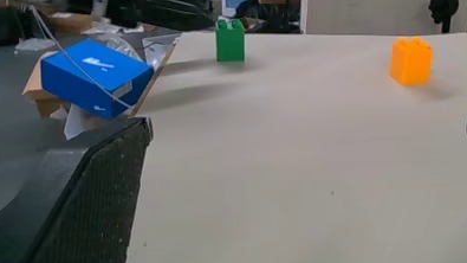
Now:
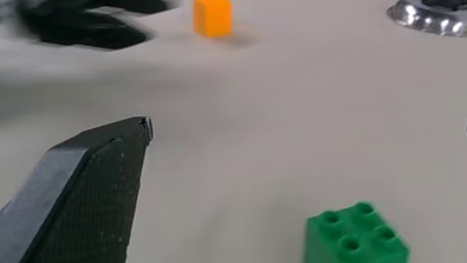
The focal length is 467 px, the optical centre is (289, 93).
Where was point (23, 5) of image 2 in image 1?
moved
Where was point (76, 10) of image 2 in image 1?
moved
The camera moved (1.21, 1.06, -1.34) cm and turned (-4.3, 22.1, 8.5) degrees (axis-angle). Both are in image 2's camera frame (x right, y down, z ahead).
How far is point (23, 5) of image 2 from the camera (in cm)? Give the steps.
In image 1: it moved, so can't triangulate
Estimated depth ≈ 32.8 cm
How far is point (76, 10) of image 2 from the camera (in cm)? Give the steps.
In image 1: it moved, so can't triangulate
Estimated depth ≈ 34.1 cm
